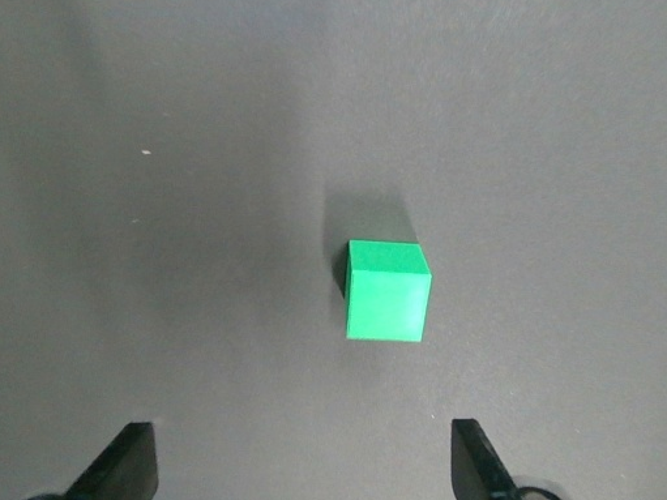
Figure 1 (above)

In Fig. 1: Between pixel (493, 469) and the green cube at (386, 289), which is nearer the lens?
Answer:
Pixel (493, 469)
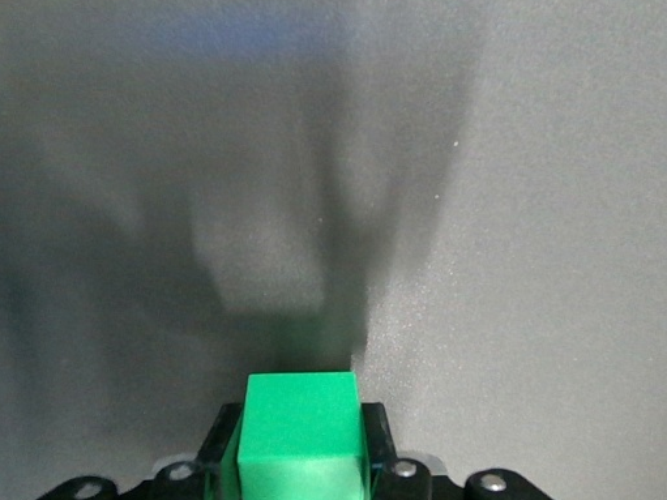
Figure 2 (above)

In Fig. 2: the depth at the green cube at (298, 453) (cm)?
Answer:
13.2 centimeters
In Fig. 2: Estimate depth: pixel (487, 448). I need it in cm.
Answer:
19.0 centimeters
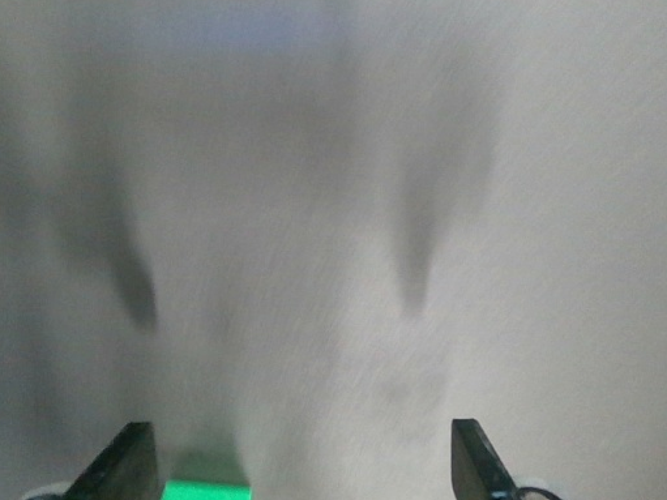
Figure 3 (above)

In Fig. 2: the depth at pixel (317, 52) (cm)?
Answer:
12.7 centimeters
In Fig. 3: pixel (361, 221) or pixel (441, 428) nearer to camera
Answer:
Pixel (361, 221)
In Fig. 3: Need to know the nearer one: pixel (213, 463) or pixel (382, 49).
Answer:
Pixel (382, 49)
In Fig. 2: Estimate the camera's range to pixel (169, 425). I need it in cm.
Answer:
18.2 centimeters
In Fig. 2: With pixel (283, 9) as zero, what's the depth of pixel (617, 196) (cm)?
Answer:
2.3 centimeters
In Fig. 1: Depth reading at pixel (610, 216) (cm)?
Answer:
24.1 centimeters
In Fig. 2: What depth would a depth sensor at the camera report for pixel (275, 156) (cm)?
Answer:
13.8 centimeters
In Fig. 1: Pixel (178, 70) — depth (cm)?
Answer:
21.3 centimeters
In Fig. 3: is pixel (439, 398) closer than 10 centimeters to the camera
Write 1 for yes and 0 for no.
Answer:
0
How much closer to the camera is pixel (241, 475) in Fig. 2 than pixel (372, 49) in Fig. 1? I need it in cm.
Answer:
7.8 centimeters
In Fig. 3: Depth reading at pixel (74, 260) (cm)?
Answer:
16.2 centimeters
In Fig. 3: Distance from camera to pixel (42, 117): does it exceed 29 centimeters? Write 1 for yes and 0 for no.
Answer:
0
